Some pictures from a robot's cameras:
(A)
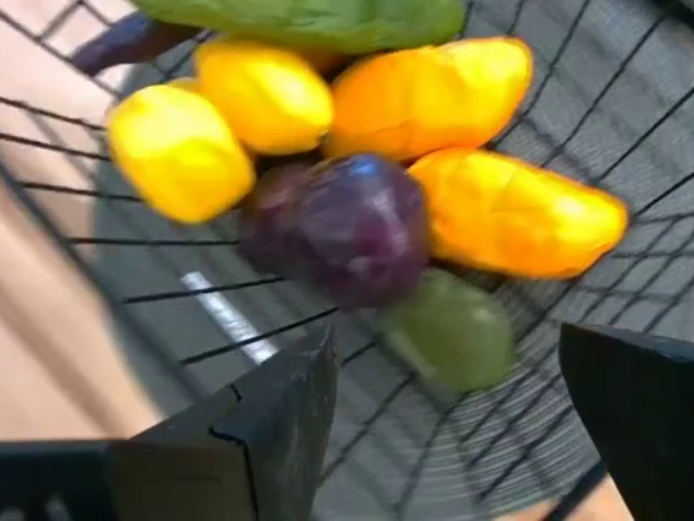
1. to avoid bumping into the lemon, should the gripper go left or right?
Right
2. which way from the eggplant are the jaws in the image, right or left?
Right
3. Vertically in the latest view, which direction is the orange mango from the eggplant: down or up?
Up
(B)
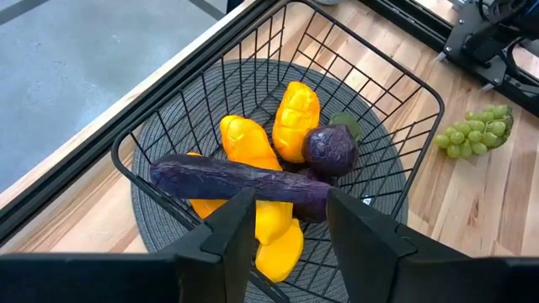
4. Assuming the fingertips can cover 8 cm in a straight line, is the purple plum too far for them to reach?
Yep
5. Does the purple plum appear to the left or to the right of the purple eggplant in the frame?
Right
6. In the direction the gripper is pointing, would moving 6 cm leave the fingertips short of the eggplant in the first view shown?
Yep
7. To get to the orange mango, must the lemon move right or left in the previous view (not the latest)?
Right
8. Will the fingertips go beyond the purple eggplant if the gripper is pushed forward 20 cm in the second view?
Yep
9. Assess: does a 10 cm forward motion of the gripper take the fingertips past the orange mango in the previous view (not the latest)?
Nope
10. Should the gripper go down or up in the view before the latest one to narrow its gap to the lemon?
Up
